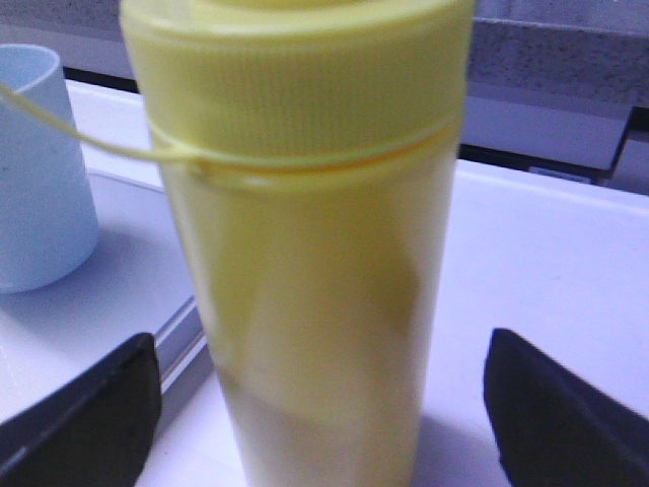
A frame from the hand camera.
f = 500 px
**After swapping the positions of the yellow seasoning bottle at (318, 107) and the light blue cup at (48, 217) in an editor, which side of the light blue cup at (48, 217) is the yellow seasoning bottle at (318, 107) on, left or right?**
Left.

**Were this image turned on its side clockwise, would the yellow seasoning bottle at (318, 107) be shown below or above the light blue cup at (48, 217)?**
Below.

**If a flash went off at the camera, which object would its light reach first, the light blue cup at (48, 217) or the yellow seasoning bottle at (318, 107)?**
The yellow seasoning bottle.

